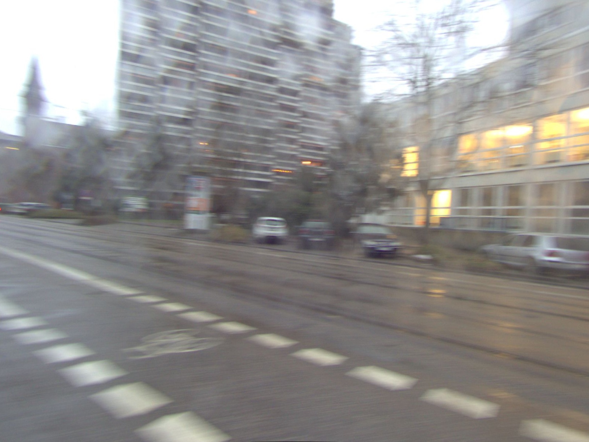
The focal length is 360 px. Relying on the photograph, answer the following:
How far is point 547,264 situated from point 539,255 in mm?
366

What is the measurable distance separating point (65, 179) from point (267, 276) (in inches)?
2250

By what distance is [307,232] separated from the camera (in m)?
17.8

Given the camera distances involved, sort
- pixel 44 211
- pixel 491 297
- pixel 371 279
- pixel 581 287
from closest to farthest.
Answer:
pixel 491 297
pixel 371 279
pixel 581 287
pixel 44 211

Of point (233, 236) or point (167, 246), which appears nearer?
point (167, 246)

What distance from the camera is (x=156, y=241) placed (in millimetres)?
15708

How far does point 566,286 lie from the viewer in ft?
31.1

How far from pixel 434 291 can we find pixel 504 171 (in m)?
18.9

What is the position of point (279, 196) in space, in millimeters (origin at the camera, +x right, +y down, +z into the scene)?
(-1229, -1924, 29974)

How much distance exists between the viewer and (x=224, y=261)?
10316mm

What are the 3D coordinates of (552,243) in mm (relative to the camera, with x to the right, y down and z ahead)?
(8462, 706, 11870)

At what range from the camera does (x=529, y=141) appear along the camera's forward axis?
21.4 metres

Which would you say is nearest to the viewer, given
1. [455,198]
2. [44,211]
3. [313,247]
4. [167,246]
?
[167,246]

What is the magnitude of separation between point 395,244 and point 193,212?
605 inches

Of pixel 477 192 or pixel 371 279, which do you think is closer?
pixel 371 279

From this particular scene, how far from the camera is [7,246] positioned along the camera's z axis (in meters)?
11.2

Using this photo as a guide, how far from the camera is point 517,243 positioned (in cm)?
1299

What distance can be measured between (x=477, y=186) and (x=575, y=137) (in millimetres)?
6094

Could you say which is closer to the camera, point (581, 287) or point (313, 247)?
point (581, 287)

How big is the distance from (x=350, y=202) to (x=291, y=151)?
45.4 meters

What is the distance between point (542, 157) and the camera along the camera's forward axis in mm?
20866

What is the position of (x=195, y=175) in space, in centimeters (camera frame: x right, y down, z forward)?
(-604, -266, 2217)

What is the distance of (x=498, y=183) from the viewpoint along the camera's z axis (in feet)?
75.4
